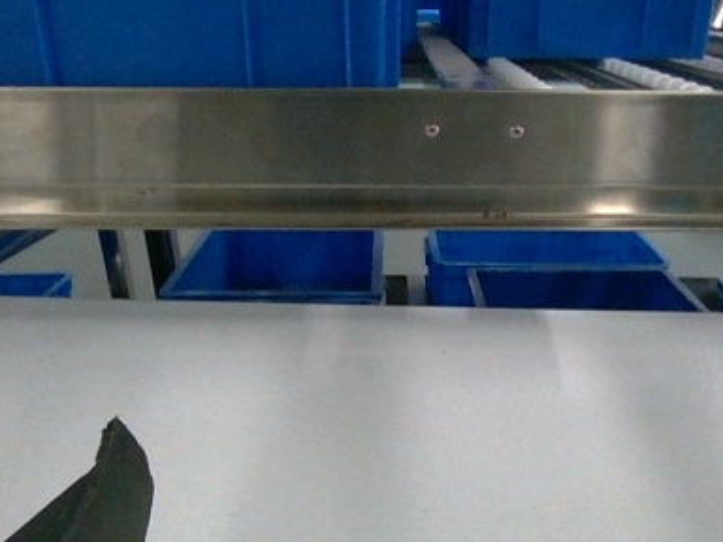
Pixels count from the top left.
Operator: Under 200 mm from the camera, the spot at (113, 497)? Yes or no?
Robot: yes
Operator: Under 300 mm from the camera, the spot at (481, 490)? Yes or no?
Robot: no
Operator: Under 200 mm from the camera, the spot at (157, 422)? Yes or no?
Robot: no
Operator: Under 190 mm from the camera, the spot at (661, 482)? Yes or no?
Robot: no
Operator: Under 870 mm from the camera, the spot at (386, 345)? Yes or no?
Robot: yes
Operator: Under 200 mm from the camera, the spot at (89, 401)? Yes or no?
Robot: no
